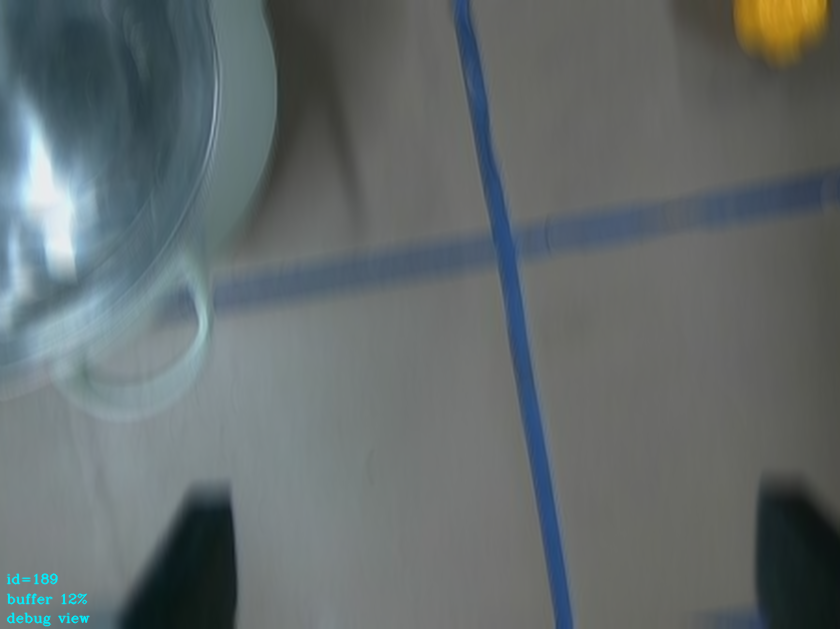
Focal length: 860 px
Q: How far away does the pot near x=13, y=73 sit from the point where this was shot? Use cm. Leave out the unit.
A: 41.1
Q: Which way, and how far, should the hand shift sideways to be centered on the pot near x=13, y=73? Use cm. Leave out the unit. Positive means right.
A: -21.1
